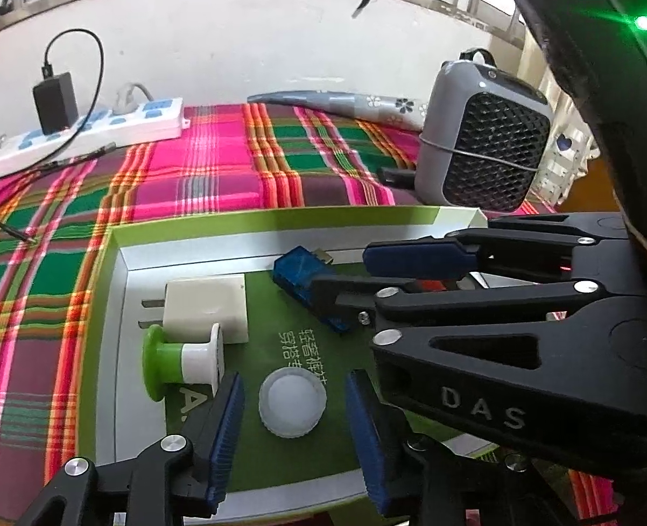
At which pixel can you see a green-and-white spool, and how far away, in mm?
(180, 361), 117 mm

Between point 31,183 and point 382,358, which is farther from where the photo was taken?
point 31,183

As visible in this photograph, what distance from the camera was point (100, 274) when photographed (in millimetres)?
131

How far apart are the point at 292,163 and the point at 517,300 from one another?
0.253 m

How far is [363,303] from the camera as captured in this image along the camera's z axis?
116 mm

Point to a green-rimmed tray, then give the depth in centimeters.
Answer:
(266,221), 18.0 centimeters

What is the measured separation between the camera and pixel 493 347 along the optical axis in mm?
66

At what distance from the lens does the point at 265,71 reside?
1.582 ft

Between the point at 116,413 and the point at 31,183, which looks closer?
the point at 116,413

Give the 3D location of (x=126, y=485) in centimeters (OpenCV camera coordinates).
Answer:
(-4.7, 5.3, 5.6)

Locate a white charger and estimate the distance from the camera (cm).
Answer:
(207, 307), 14.2 cm

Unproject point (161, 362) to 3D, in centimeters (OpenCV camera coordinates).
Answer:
(-6.3, 3.8, 11.4)

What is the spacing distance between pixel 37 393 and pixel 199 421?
114 mm

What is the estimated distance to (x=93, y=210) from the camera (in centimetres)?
20.7

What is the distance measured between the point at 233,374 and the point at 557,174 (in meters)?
0.989

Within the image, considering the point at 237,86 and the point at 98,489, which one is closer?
the point at 98,489

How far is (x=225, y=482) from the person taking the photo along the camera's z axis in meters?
0.071

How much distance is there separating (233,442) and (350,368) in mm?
80

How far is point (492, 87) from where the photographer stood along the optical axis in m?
0.191

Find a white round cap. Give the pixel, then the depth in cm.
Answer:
[293, 401], 12.1 cm

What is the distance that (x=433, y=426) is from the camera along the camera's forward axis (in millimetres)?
139

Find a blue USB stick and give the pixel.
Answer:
[304,278]
